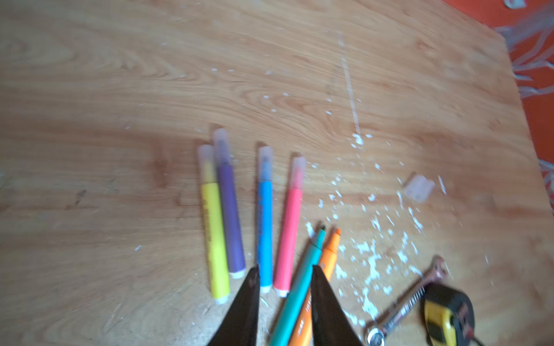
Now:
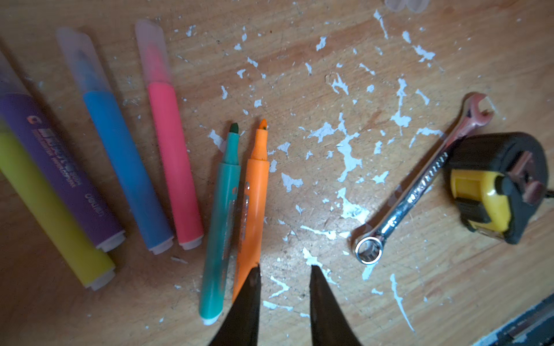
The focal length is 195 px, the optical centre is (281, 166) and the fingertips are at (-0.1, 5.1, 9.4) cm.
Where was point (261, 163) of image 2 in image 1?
[334, 254]
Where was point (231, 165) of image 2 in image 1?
[318, 249]
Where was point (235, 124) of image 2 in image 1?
[325, 225]
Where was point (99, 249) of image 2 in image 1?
[230, 275]
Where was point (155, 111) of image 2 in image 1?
[291, 202]
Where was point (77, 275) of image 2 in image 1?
[213, 290]
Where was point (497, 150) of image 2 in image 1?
[451, 297]
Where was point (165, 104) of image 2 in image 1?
[298, 201]
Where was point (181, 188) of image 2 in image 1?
[289, 252]
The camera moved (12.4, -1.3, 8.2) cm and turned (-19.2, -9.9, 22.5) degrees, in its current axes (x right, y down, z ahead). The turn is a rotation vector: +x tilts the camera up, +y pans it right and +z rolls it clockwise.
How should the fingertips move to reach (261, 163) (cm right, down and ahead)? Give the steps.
In image 1: (334, 254)
Lens distortion: small
Without the rotation = (334, 254) rotated by (19.2, 9.9, -22.5) degrees = (384, 156)
Disparity in x = 384 - 261 = 123 px
Pixels from centre = 384 - 281 = 103 px
Depth = (focal length * move right - pixels from centre * move ahead) / disparity = (195 * 12.4 - 103 * 8.2) / 123 = (2418 - 844.6) / 123 = 1573.4 / 123 = 12.8 cm
Right of the camera = (x - centre x) * depth / focal length = (261 - 281) * 12.8 / 195 = -1.3 cm
Down from the camera = (y - centre y) * depth / focal length = (163 - 166) * 12.8 / 195 = -0.2 cm
Offset = (right, down, depth) - fingertips = (-1.3, -0.2, 12.8) - (-0.1, 5.1, 9.4) = (-1.2, -5.3, 3.4) cm
If I closed now, would that point be between the fingertips? no
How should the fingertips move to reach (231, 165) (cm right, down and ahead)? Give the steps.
In image 1: (318, 249)
Lens distortion: small
Without the rotation = (318, 249) rotated by (19.2, 9.9, -22.5) degrees = (367, 157)
Disparity in x = 367 - 231 = 136 px
Pixels from centre = 367 - 281 = 86 px
Depth = (focal length * move right - pixels from centre * move ahead) / disparity = (195 * 12.4 - 86 * 8.2) / 136 = (2418 - 705.2) / 136 = 1712.8 / 136 = 12.6 cm
Right of the camera = (x - centre x) * depth / focal length = (231 - 281) * 12.6 / 195 = -3.2 cm
Down from the camera = (y - centre y) * depth / focal length = (165 - 166) * 12.6 / 195 = -0.1 cm
Offset = (right, down, depth) - fingertips = (-3.2, -0.1, 12.6) - (-0.1, 5.1, 9.4) = (-3.1, -5.2, 3.2) cm
If I closed now, would that point be between the fingertips? no
